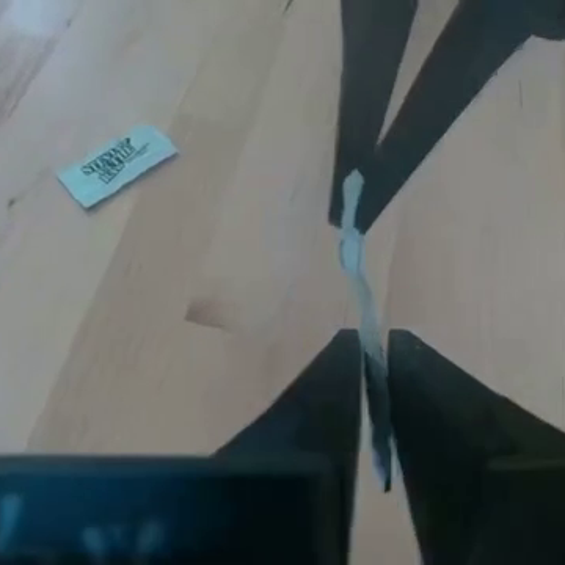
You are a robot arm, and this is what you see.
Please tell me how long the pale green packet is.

2.3 inches.

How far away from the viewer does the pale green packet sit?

10.8 inches.

